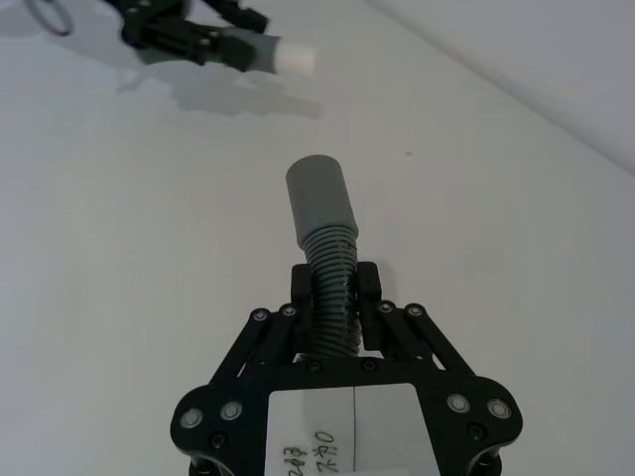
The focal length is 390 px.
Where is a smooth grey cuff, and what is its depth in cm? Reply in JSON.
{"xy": [319, 203], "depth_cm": 17.7}
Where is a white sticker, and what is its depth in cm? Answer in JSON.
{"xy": [352, 431], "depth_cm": 9.9}
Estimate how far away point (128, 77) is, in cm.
34.9
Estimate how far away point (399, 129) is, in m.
0.318
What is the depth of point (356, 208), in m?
0.272
